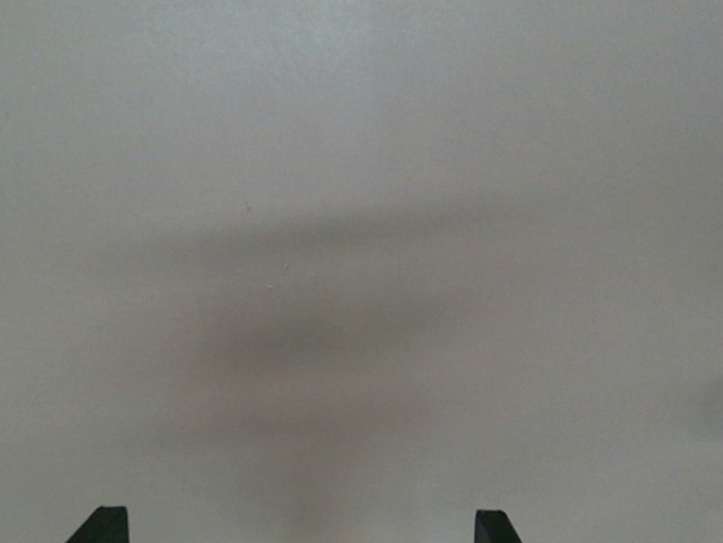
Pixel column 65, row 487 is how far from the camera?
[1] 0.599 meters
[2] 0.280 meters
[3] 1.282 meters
[1] 0.599 meters
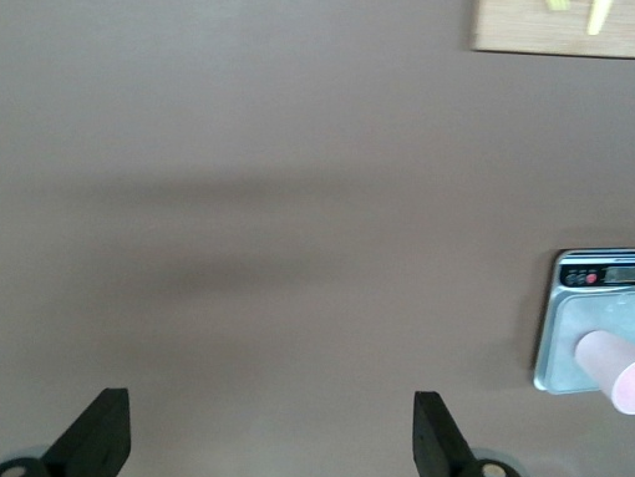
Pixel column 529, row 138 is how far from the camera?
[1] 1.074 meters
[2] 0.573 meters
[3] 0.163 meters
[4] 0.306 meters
[2] 0.573 meters
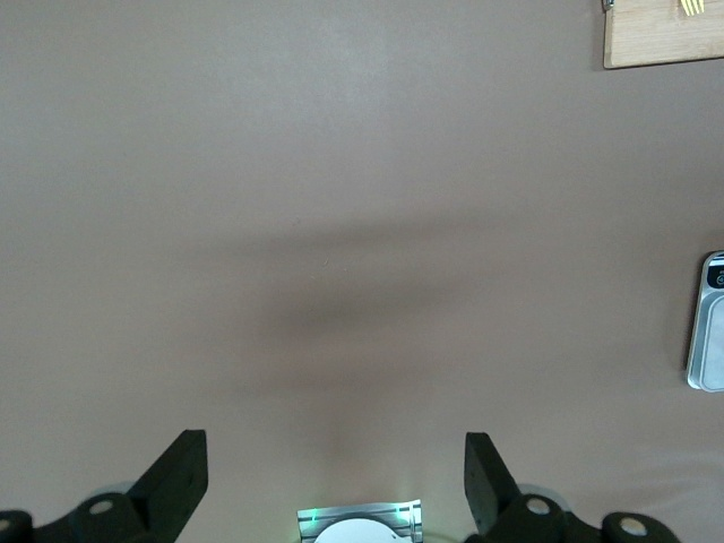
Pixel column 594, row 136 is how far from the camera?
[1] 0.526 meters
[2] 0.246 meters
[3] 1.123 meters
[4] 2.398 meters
[1] 0.526 meters
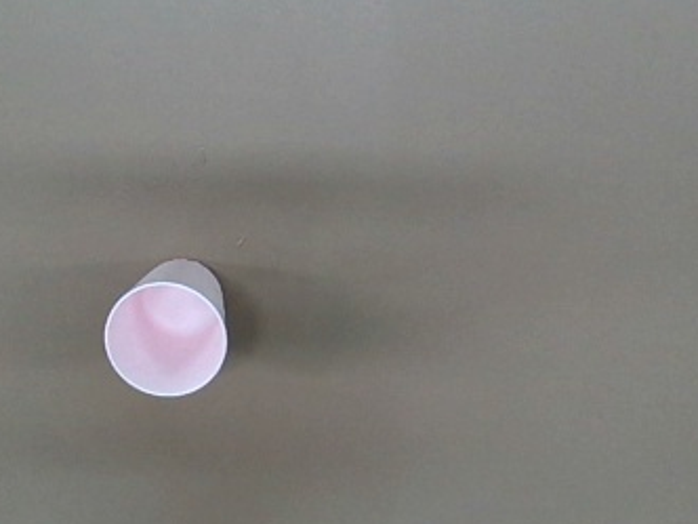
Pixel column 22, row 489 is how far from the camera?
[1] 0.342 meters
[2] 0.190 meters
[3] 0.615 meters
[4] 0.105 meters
[3] 0.615 meters
